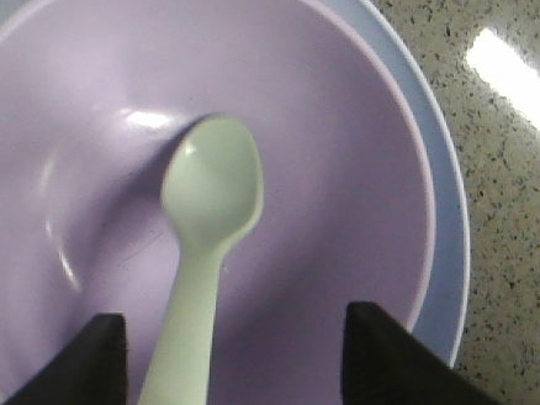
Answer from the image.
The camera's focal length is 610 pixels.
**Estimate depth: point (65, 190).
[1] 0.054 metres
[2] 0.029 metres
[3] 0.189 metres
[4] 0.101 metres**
3

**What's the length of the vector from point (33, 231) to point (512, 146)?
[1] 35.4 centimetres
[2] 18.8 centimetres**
2

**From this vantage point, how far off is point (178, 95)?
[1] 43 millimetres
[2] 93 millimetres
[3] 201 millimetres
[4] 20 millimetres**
3

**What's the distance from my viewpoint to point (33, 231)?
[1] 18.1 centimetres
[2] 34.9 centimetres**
1

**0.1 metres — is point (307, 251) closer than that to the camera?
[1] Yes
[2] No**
2

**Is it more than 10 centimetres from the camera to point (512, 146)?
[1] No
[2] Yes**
2

